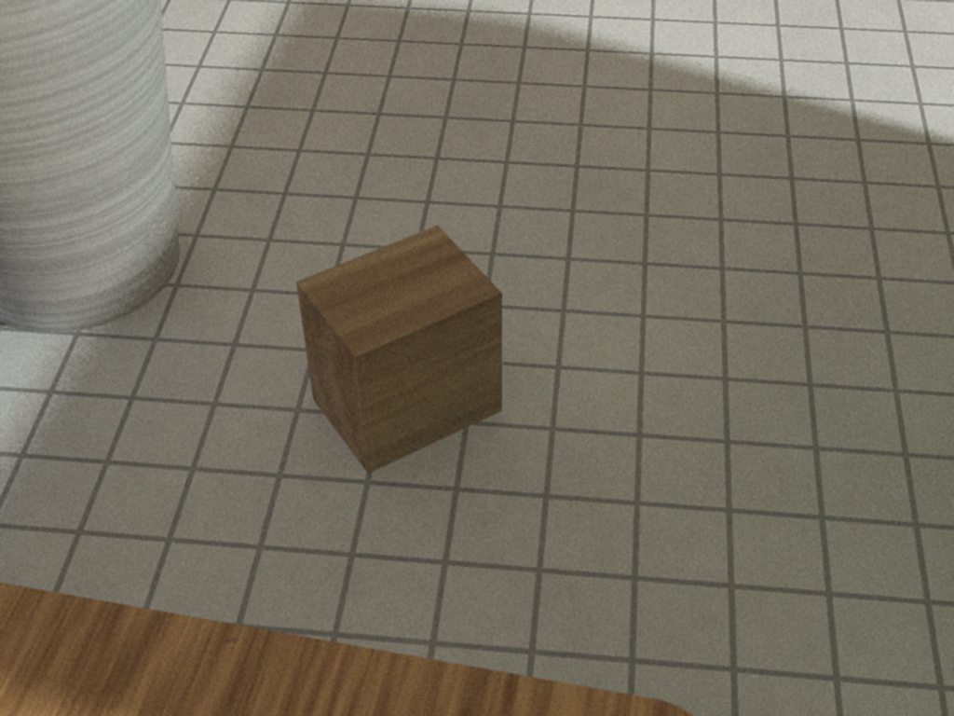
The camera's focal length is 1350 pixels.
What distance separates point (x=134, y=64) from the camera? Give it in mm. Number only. 281
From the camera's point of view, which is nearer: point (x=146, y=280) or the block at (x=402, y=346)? block at (x=402, y=346)
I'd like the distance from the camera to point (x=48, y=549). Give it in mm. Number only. 275
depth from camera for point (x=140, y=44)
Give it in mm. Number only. 280
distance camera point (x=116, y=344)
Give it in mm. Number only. 317
